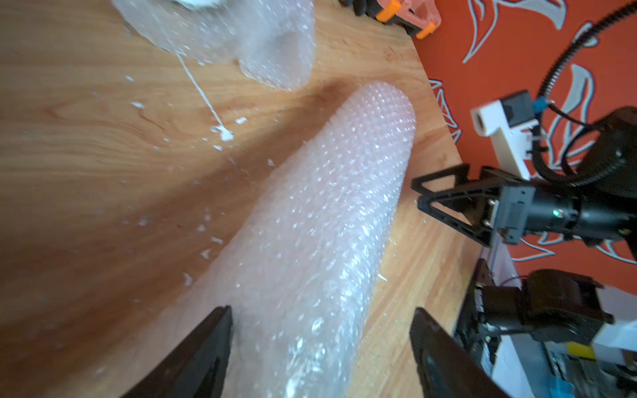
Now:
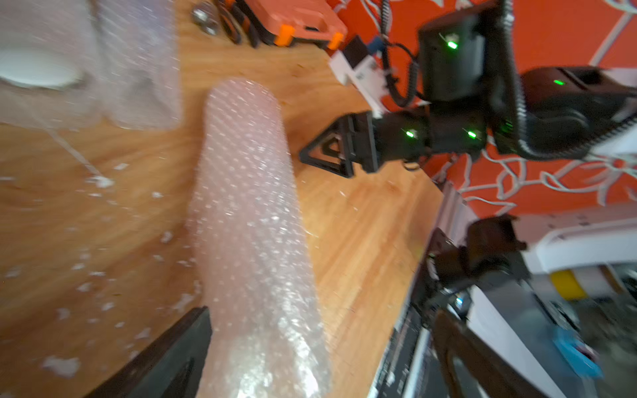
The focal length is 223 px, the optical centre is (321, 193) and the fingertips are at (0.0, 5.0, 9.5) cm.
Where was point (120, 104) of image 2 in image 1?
[256, 48]
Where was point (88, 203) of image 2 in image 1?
[212, 156]
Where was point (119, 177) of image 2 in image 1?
[239, 133]
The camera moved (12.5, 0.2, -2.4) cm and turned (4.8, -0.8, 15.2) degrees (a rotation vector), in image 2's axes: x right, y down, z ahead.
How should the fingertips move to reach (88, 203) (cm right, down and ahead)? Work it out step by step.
Match in image 1: (212, 156)
Lens distortion: small
Corrected for the turn = (212, 156) rotated by (-4.8, 0.8, -15.2) degrees = (213, 204)
Disparity in x = 213 - 88 = 125 px
Pixels from centre = 213 - 321 = -108 px
Depth = (focal length * move right - pixels from centre * move ahead) / disparity = (223 * 12.5 - (-108) * (-2.4)) / 125 = (2787.5 - 259.2) / 125 = 2528.3 / 125 = 20.2 cm
Right of the camera = (x - centre x) * depth / focal length = (88 - 321) * 20.2 / 223 = -21.1 cm
Down from the camera = (y - centre y) * depth / focal length = (203 - 193) * 20.2 / 223 = 0.9 cm
Offset = (right, down, depth) - fingertips = (-21.1, 0.9, 20.2) - (0.0, 5.0, 9.5) = (-21.1, -4.1, 10.7) cm
Between the fingers? no
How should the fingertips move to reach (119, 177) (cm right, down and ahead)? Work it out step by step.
Match in image 1: (239, 133)
Lens distortion: small
Corrected for the turn = (239, 133) rotated by (-4.8, 0.8, -15.2) degrees = (233, 175)
Disparity in x = 233 - 119 = 114 px
Pixels from centre = 233 - 321 = -88 px
Depth = (focal length * move right - pixels from centre * move ahead) / disparity = (223 * 12.5 - (-88) * (-2.4)) / 114 = (2787.5 - 211.2) / 114 = 2576.3 / 114 = 22.6 cm
Right of the camera = (x - centre x) * depth / focal length = (119 - 321) * 22.6 / 223 = -20.5 cm
Down from the camera = (y - centre y) * depth / focal length = (177 - 193) * 22.6 / 223 = -1.6 cm
Offset = (right, down, depth) - fingertips = (-20.5, -1.6, 22.6) - (0.0, 5.0, 9.5) = (-20.5, -6.6, 13.1) cm
Between the fingers? no
